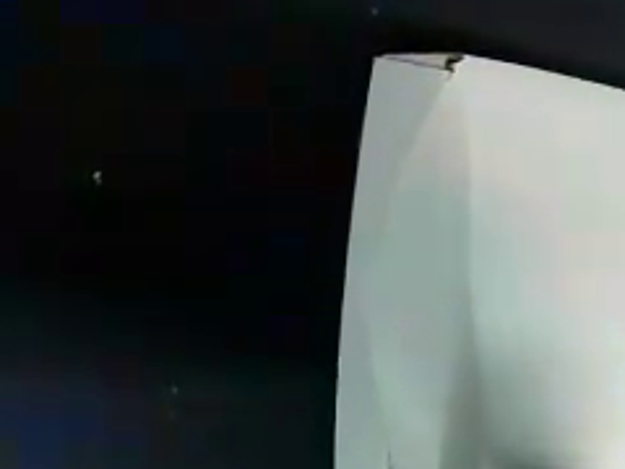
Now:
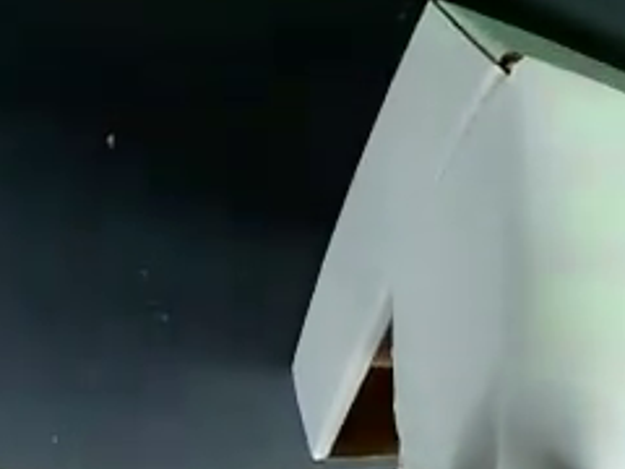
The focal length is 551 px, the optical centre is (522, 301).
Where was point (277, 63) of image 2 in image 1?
[254, 111]
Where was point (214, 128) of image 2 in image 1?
[202, 188]
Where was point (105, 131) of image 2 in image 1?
[93, 202]
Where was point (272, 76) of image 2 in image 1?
[251, 125]
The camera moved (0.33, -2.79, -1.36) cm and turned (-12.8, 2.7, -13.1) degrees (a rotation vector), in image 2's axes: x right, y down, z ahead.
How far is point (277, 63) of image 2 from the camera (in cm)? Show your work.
In image 1: (254, 111)
Lens distortion: too large to triangulate
Depth ≈ 11.3 cm
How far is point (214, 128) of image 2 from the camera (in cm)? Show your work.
In image 1: (202, 188)
Lens distortion: too large to triangulate
Depth ≈ 11.7 cm
